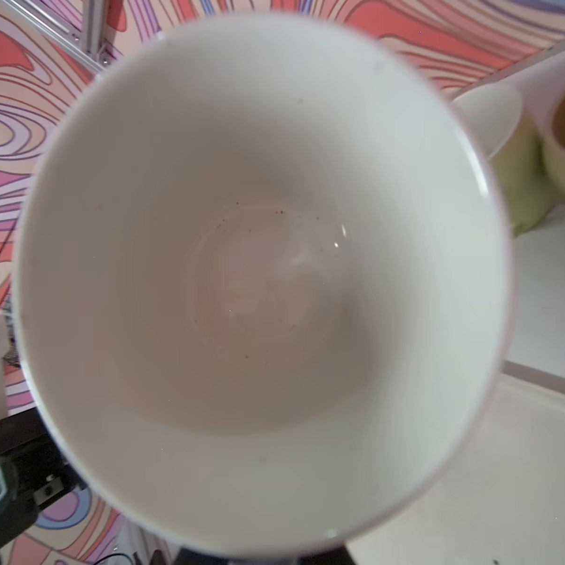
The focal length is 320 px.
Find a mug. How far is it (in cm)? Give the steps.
Pixel: (492, 107)
Endpoints: (481, 86), (543, 218)
Size in pixels = √((543 - 481)² + (218 - 86)²) = 146 px
Physical size ≈ 11.3 cm
Distance = focal length × physical size / size in pixels = 320 × 11.3 / 146 = 24.8 cm
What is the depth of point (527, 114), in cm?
21.2
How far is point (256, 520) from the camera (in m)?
0.066
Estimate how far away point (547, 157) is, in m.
0.207
